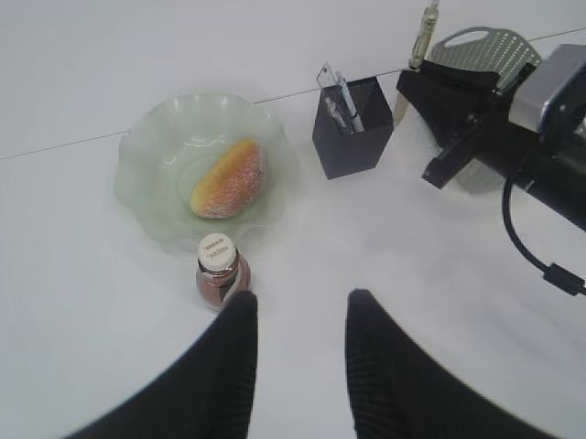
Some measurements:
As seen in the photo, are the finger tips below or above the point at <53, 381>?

The finger tips appear above the point at <53, 381> in the photo.

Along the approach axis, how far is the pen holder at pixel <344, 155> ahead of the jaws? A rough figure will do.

Approximately 44 cm.

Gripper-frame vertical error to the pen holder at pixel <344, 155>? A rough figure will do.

The gripper should go 7 cm down.

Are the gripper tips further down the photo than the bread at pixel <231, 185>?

Yes.

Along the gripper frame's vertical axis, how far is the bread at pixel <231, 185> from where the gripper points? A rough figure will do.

You'd move 10 cm down.

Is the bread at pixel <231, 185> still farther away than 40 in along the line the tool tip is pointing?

No

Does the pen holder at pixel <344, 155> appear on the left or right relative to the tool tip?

The pen holder at pixel <344, 155>? right.

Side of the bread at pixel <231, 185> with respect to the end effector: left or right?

That's left.

